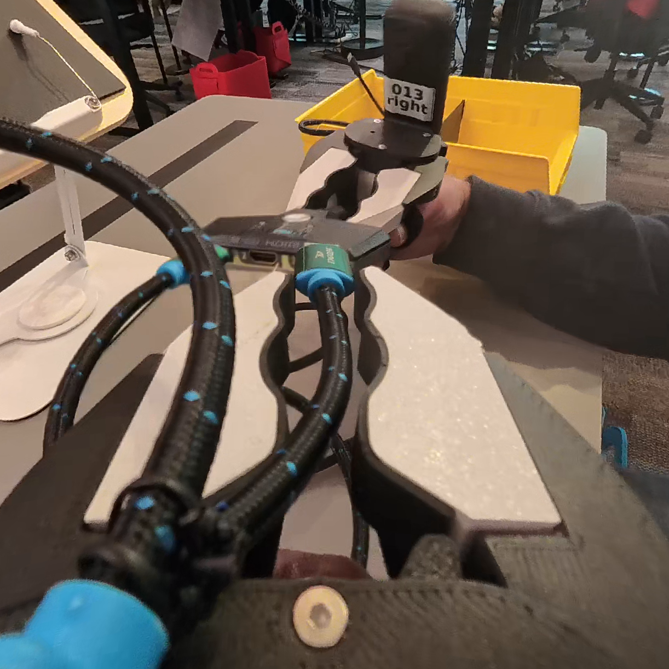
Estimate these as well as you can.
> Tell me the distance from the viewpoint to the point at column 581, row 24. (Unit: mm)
2099 mm
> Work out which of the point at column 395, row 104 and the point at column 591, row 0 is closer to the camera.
the point at column 395, row 104
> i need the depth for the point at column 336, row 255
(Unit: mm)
140 mm
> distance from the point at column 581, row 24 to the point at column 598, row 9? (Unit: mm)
133 mm
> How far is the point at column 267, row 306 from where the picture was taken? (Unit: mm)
108 mm
